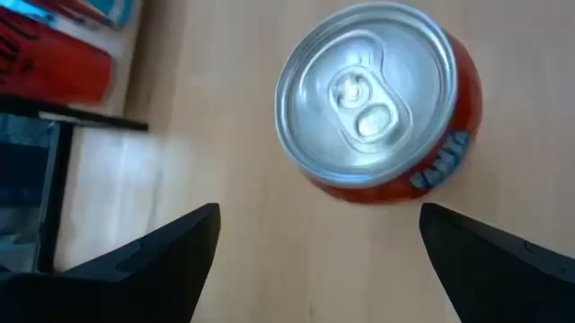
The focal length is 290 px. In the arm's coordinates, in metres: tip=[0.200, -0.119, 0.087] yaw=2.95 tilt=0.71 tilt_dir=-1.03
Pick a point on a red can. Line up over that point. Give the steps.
Red can: at (55, 68)
Where the gripper would land: (381, 213)
Offset right in the image ≈ -0.262 m
Offset up in the image ≈ 0.129 m
Image right, in the arm's axes = (cos(yaw), sin(yaw)) = (cos(2.95), sin(2.95)) = (-0.982, 0.190)
Image up, in the arm's axes = (-sin(yaw), cos(yaw)) = (-0.190, -0.982)
Move = offset right × image right + offset up × image up = -0.262 × (-0.982, 0.190) + 0.129 × (-0.190, -0.982) = (0.233, -0.176) m
Goal = tip + move = (0.200, -0.119) + (0.233, -0.176) = (0.433, -0.295) m
Length of the move = √(0.233² + (-0.176)²) = 0.292 m
Lined up already (within 0.02 m)? 0.292 ≥ 0.02, so no
